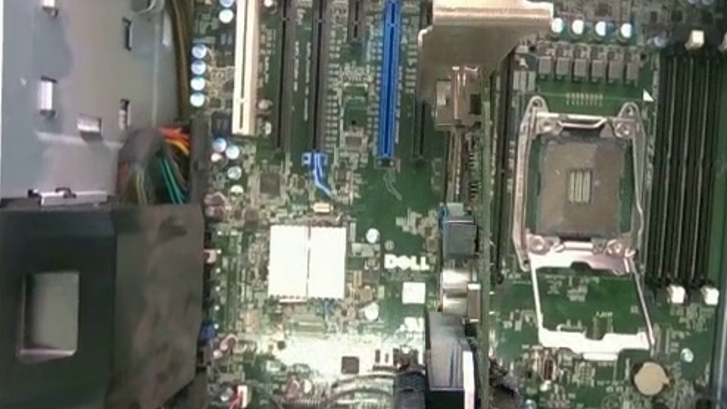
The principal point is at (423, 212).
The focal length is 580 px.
Input: x, y, z in meters of the square silver processor chip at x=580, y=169 relative to the camera (x right, y up, z backward)?
Output: (0.093, 0.025, -0.343)
